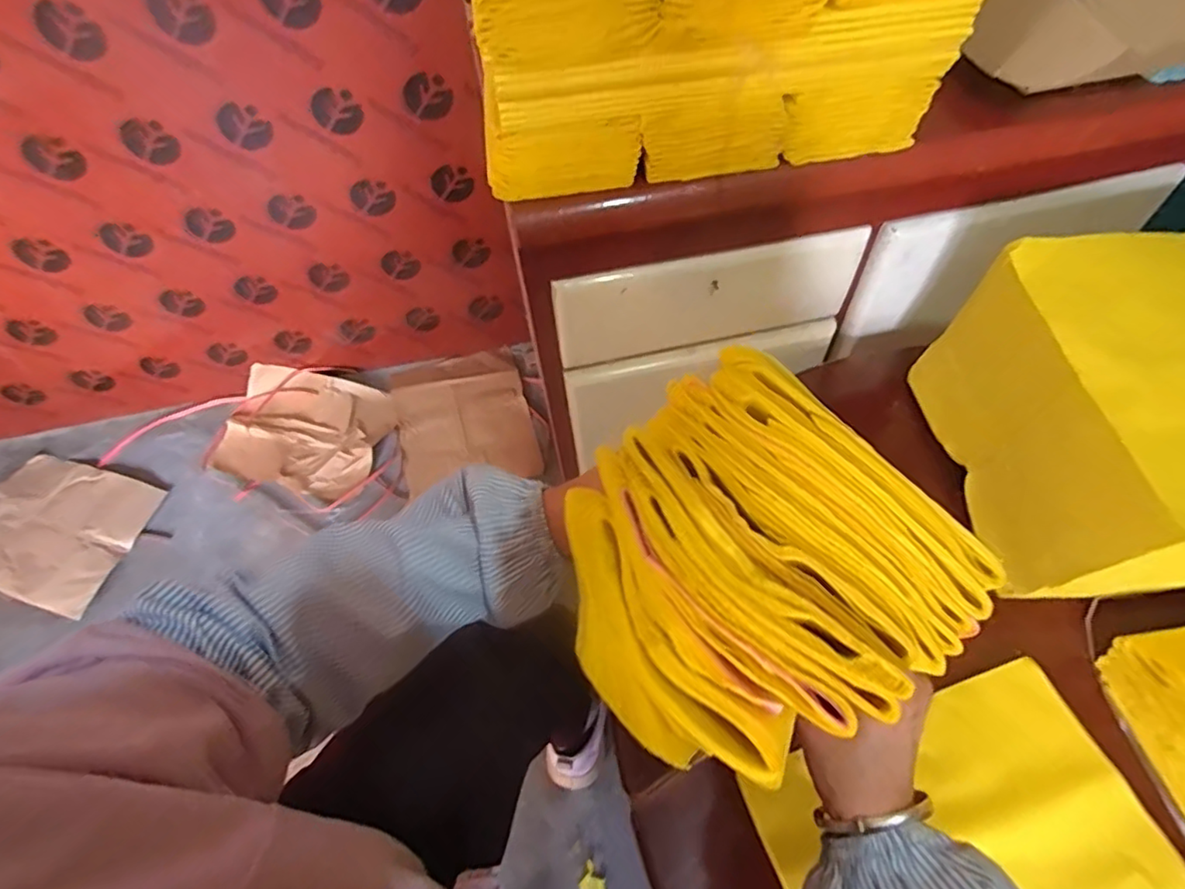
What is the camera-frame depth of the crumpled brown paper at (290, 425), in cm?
127.5
